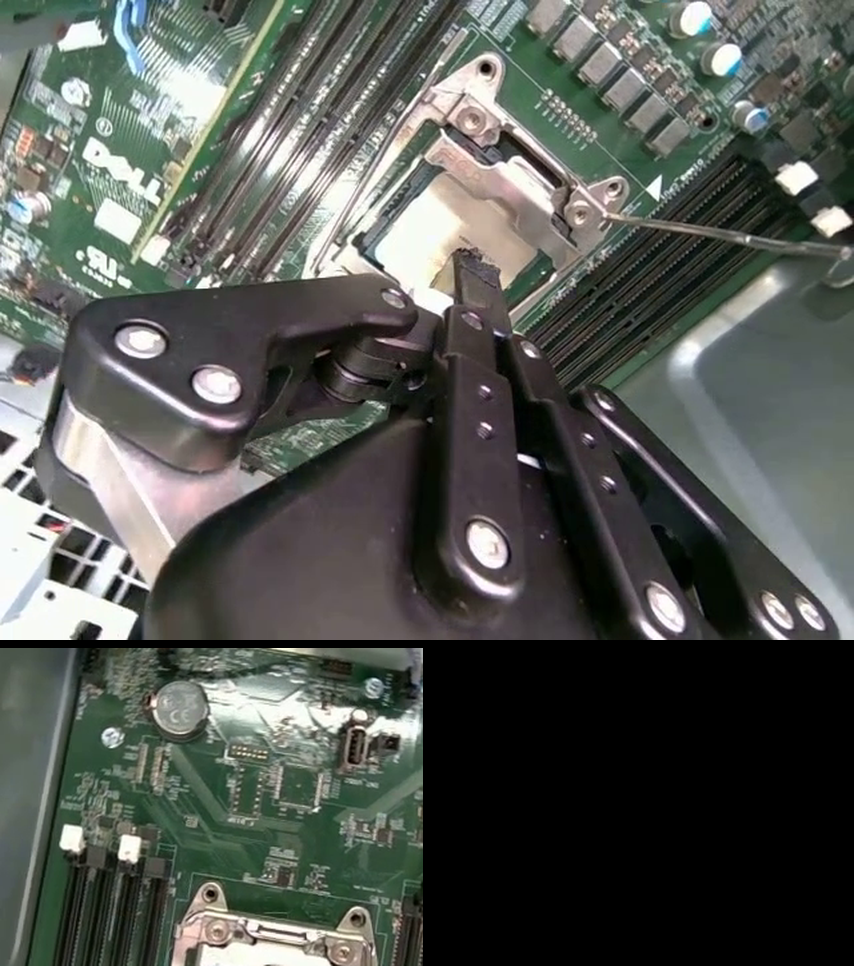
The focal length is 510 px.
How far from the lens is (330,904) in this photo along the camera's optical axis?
0.611ft

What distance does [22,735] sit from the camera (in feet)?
0.539

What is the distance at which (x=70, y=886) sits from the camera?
0.609ft

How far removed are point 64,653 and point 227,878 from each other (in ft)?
0.330

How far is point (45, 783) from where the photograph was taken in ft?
0.616

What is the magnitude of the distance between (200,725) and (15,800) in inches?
2.74

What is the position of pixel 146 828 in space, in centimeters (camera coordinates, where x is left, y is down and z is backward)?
(2.4, 0.8, -19.1)

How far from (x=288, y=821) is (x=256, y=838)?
1.4cm

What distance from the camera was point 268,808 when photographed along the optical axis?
191mm

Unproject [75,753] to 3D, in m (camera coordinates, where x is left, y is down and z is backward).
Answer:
(0.051, -0.020, -0.196)

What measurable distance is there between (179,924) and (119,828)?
42 millimetres

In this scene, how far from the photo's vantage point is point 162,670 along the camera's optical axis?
0.198 meters

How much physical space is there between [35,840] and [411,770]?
0.142 metres

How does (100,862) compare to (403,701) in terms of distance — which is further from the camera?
(403,701)

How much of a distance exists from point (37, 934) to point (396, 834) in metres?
0.139

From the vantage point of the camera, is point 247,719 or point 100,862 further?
point 247,719

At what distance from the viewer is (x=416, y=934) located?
0.179 meters

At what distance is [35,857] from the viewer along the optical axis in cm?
18.6

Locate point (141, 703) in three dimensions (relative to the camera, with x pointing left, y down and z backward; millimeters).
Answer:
(26, -39, -197)

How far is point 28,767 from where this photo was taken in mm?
173
